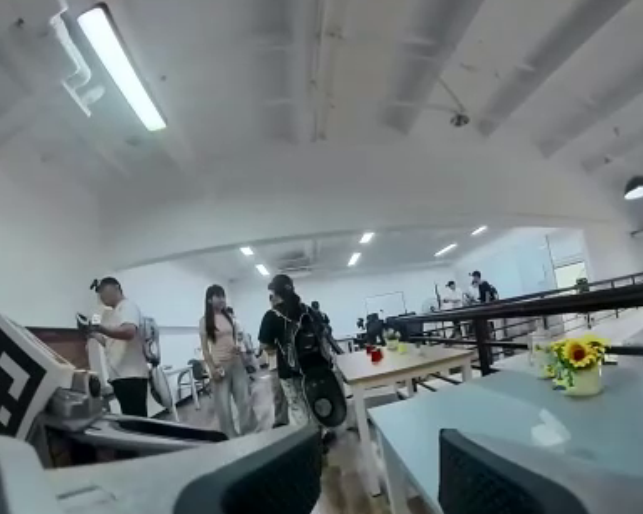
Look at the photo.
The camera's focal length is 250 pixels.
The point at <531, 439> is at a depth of 12.2 in.
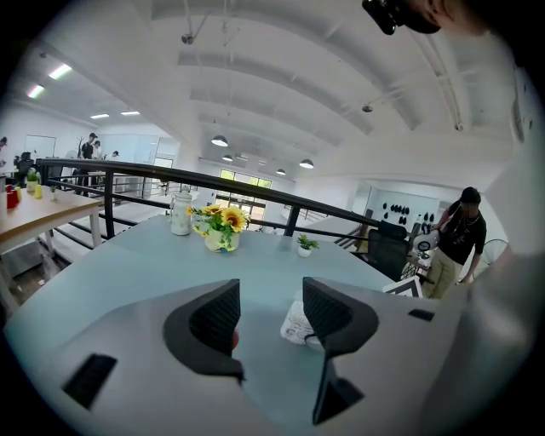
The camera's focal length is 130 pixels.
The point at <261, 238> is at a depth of 26.8 in.
